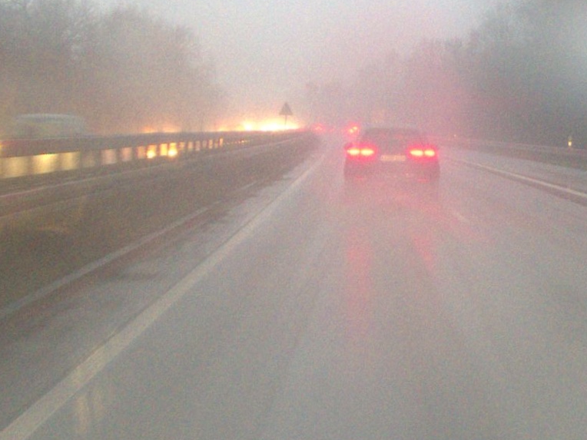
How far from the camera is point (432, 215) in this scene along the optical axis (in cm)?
2258

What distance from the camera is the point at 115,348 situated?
8854mm

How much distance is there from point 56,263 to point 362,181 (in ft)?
38.1

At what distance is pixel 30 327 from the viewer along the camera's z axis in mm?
9724

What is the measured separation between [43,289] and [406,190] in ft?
40.6

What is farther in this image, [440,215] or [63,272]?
[440,215]

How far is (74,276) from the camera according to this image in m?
11.9

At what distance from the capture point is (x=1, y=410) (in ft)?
22.6

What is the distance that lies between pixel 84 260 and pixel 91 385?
5.37 m

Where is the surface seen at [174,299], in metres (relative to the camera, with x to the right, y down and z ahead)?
(-1.06, 0.68, 11.31)

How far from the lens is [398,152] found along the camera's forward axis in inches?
888

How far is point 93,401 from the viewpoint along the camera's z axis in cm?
715

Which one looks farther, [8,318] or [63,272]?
[63,272]

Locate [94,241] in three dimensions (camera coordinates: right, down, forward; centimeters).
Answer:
(-225, 22, 1438)

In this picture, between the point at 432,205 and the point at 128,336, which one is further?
the point at 432,205

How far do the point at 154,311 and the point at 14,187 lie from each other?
343cm

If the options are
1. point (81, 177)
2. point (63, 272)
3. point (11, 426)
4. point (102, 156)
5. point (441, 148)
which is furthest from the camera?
point (441, 148)

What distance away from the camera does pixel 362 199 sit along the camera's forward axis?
2259cm

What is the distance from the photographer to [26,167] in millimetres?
15022

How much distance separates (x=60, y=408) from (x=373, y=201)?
51.6ft

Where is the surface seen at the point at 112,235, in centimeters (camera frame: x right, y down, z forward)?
(-202, 15, 1425)

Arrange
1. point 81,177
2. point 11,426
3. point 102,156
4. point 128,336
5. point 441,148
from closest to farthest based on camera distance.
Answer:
point 11,426 < point 128,336 < point 81,177 < point 102,156 < point 441,148

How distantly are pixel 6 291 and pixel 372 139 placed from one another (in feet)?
42.5
